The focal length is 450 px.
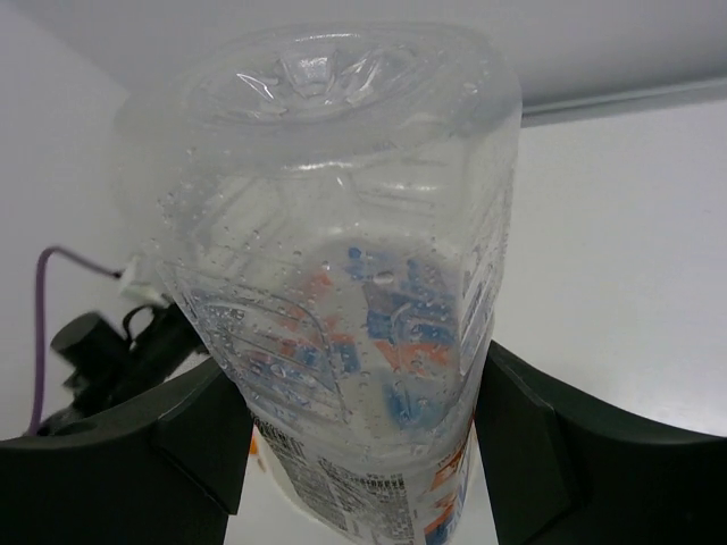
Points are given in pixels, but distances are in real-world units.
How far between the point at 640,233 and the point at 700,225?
0.058 metres

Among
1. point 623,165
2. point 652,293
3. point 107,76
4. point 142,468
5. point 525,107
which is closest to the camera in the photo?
point 142,468

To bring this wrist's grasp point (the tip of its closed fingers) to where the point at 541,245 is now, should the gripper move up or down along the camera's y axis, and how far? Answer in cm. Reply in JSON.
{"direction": "up", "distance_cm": 6.2}

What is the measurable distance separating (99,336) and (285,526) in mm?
353

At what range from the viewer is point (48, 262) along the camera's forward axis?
0.740 meters

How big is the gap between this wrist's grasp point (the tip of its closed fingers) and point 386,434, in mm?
74

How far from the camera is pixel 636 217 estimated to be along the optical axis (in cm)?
51.8

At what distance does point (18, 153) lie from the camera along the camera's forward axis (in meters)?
0.694

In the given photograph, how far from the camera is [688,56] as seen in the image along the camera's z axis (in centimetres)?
52.8

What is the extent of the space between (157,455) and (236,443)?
0.148ft

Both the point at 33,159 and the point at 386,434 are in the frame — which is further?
the point at 33,159

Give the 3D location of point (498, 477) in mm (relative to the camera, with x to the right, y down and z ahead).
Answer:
(33, 52, 115)

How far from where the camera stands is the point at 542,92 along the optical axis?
2.074 feet

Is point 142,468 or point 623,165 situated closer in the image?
point 142,468

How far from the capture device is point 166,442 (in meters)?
0.080

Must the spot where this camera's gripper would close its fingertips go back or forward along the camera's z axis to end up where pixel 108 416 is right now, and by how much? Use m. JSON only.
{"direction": "back", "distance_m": 0.068}

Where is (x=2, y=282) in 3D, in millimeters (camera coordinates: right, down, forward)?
(-574, 7, 687)

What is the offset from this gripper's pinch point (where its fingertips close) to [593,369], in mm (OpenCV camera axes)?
(247, 79, 340)

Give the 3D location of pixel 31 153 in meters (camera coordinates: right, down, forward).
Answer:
(-0.546, -0.199, 0.709)

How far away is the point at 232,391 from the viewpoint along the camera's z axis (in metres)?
0.116

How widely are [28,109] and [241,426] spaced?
82.9 centimetres

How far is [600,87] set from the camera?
23.61 inches

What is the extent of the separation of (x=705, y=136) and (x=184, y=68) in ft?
2.402

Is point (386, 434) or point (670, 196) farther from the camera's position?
point (670, 196)

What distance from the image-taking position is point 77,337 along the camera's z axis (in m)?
0.440

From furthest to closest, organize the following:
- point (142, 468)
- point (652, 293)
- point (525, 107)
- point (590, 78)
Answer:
point (525, 107), point (590, 78), point (652, 293), point (142, 468)
